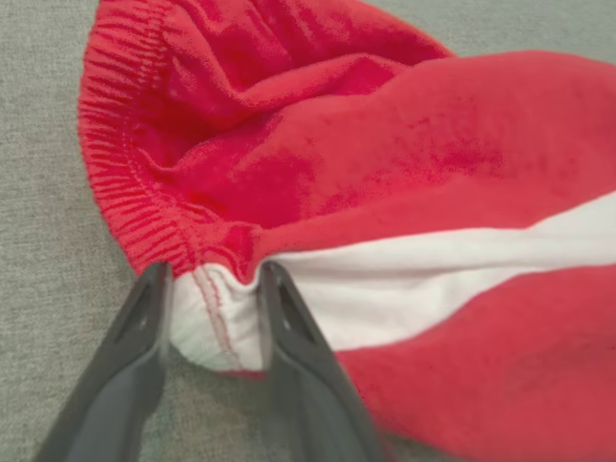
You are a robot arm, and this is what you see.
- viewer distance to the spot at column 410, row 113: 13.7cm
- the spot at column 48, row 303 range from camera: 11.6cm
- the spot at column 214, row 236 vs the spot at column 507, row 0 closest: The spot at column 214, row 236
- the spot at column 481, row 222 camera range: 13.7cm
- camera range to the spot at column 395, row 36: 15.3cm
